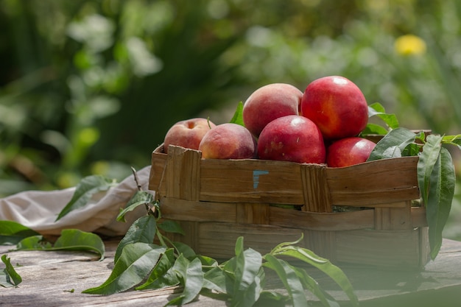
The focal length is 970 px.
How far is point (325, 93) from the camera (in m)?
1.123
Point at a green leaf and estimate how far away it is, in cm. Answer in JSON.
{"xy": [439, 199], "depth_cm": 100.2}
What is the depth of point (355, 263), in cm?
105.8
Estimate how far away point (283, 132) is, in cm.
107.3
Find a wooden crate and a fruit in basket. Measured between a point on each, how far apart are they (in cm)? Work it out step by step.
Wooden crate: pixel (303, 189), depth: about 104.5 cm
Fruit in basket: pixel (291, 140), depth: about 106.5 cm
Difference across the image: about 5.4 cm
Depth difference = 106.5 - 104.5 = 2.0 cm
Total distance = sqrt(difference across the image^2 + depth difference^2) = sqrt(5.4^2 + 2.0^2) = 5.8 cm
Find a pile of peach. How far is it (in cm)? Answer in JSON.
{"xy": [287, 126], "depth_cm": 108.3}
